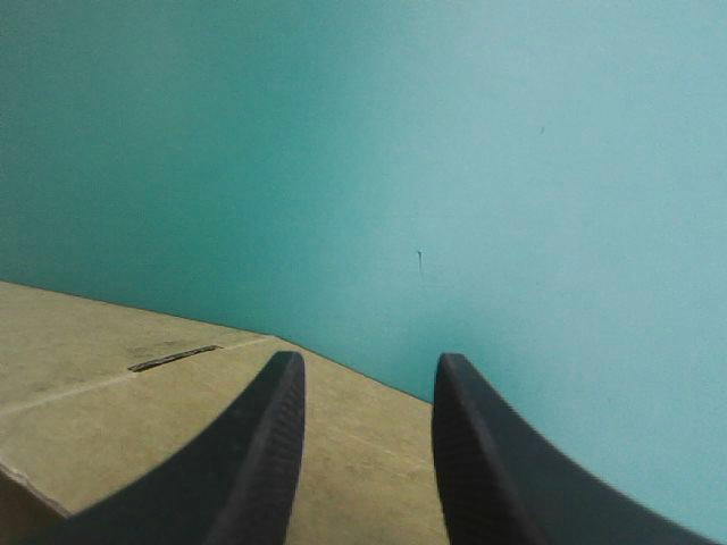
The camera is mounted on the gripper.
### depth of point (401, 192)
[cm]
28.9 centimetres

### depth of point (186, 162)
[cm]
31.1 centimetres

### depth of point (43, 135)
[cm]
32.9 centimetres

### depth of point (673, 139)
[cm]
27.5 centimetres

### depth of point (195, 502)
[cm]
6.7 centimetres

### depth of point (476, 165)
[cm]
28.6 centimetres

